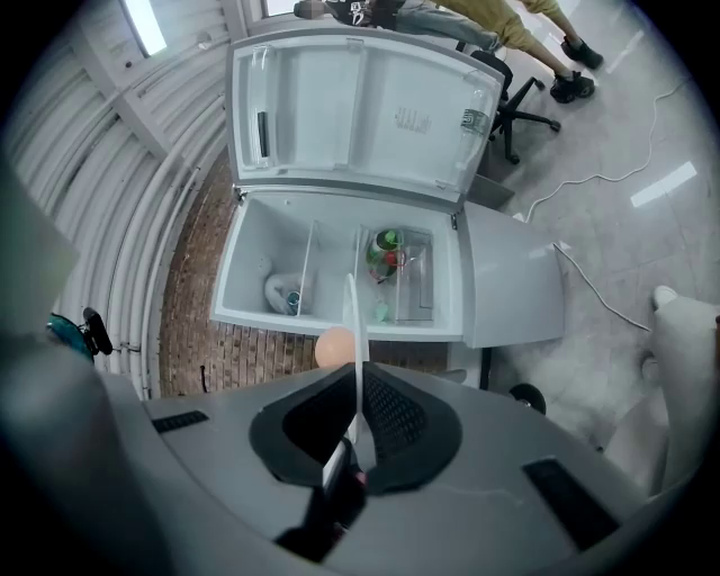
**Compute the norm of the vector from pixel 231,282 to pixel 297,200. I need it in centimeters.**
36.9 cm

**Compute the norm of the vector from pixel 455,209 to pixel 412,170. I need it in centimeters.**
21.4 cm

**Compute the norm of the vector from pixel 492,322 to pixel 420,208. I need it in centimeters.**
45.5 cm

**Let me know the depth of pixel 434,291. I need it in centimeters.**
63.7 cm

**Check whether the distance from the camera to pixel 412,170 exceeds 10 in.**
yes

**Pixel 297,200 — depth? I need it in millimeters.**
562 mm

